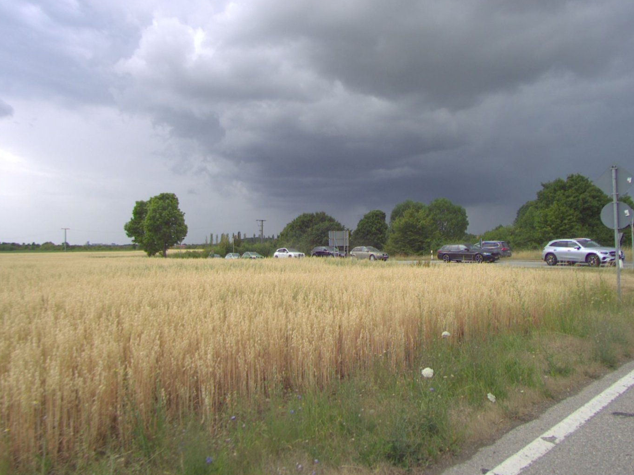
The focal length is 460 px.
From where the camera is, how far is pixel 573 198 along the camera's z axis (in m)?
57.1

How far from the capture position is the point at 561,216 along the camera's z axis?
56.2m

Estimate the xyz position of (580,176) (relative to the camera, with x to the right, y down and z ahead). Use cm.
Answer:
(3270, -734, 5880)

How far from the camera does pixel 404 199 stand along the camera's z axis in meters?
72.2

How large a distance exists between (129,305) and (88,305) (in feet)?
1.34

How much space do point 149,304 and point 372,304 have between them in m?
3.14

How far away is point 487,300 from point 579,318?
4.43ft

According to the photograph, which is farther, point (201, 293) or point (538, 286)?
point (538, 286)

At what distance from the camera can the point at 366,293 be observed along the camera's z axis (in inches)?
278

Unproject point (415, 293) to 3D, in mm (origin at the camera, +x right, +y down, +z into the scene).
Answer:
(1499, 832, 7138)

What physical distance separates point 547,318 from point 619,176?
4.68 meters

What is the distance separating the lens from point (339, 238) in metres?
40.4

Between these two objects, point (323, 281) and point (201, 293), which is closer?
point (201, 293)

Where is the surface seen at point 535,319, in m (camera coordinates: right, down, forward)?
(3.80, 1.39, 8.23)

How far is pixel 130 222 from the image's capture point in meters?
58.9

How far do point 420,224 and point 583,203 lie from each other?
19189 mm

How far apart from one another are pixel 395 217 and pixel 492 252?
38.0 m

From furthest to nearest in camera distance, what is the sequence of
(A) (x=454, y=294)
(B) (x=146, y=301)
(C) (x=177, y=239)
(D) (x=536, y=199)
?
(D) (x=536, y=199) > (C) (x=177, y=239) > (A) (x=454, y=294) > (B) (x=146, y=301)

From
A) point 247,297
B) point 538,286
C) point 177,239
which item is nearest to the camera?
point 247,297

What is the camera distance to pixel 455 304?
7140 mm

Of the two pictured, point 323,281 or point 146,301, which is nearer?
point 146,301

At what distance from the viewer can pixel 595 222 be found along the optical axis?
185 ft

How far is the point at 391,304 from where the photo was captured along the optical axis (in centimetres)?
690
